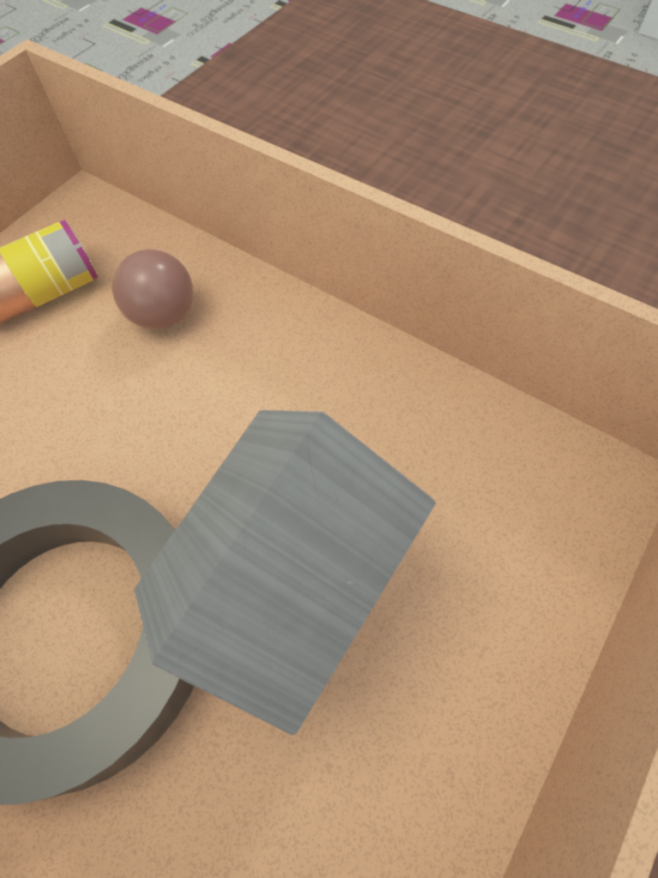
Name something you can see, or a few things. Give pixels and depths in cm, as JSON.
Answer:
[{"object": "ball", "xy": [152, 289], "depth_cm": 26.9}]

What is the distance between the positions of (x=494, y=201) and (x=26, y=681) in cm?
34.8

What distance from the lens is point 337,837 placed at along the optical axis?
19.5cm

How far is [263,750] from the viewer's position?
0.208m

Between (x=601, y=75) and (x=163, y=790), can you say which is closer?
(x=163, y=790)

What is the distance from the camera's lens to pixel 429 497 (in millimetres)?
175

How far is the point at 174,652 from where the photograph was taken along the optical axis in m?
0.146

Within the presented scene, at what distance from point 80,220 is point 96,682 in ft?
0.869

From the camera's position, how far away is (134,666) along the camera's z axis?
200 millimetres

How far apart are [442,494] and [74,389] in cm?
18.9

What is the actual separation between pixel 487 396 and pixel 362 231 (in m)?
0.099

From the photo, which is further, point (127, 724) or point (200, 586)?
point (127, 724)

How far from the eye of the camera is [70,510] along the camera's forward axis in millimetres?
228

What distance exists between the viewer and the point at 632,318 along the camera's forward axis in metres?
0.208

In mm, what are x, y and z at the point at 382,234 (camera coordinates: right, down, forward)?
(24, -91, 250)

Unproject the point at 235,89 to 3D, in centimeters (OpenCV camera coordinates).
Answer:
(-6.7, -25.1, 40.4)

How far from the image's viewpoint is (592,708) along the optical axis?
197 millimetres

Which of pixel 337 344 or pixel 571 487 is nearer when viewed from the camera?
pixel 571 487
